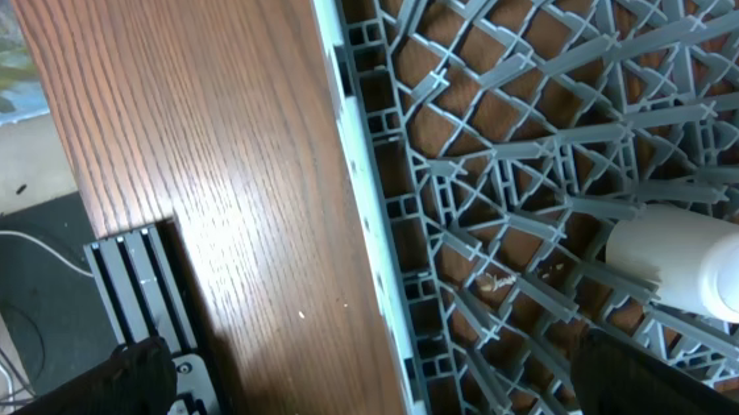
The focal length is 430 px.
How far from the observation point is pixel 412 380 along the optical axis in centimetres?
26.9

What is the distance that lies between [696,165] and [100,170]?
1.567ft

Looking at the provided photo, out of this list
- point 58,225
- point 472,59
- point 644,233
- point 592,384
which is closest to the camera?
point 592,384

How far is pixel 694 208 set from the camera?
344 mm

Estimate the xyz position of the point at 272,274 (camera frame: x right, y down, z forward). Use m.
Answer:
(-0.081, 0.056, 0.354)

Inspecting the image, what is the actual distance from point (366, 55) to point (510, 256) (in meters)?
0.196

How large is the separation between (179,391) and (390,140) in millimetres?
255

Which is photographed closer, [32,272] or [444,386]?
[444,386]

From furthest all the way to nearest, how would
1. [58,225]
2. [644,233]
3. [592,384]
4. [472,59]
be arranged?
[58,225] → [472,59] → [644,233] → [592,384]

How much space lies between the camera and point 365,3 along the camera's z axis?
1.065 feet

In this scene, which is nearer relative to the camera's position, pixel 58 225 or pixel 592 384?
pixel 592 384

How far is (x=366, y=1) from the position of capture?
324mm

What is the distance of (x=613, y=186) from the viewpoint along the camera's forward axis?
1.124ft

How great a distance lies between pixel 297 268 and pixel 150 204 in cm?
12.9

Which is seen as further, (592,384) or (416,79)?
(416,79)

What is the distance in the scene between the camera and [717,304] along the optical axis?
0.253 meters

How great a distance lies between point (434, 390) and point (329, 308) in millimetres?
110

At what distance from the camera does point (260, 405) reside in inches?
14.39

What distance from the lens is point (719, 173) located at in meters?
0.326

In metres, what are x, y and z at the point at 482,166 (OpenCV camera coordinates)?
(0.089, -0.032, 0.337)

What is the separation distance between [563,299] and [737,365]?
0.608ft

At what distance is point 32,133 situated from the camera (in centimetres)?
111.2

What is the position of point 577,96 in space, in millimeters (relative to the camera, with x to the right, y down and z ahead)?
(164, -87, 337)
